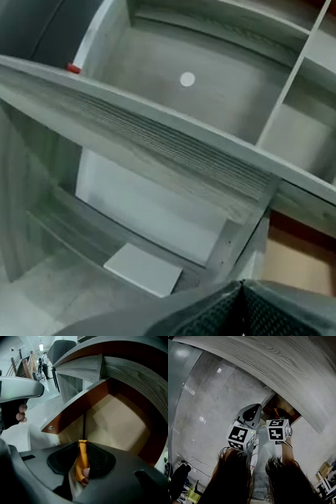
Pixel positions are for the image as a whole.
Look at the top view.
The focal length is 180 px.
Input: How far into the scene is the spot at pixel (125,270), counting from the camera?
Output: 49.1 centimeters
Input: How far does the camera sit from the spot at pixel (250,207)?
Output: 18.7 centimeters
Input: how far is it the spot at pixel (277,173) to the spot at pixel (124,53)
Output: 73.7 centimeters
Input: Which one's nearer, the spot at pixel (277,173) or the spot at pixel (170,66)?
Output: the spot at pixel (277,173)
